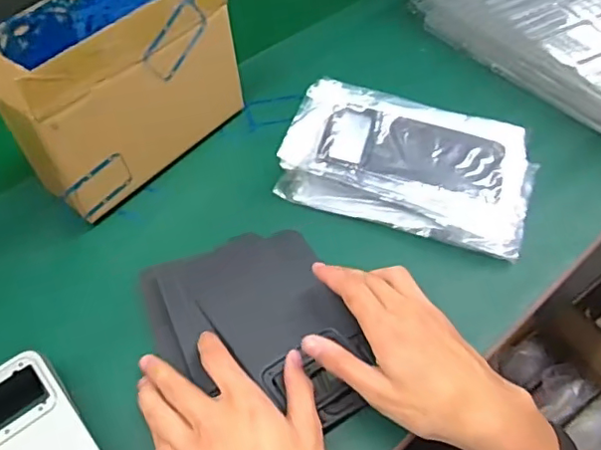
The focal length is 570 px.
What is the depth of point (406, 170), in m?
0.486
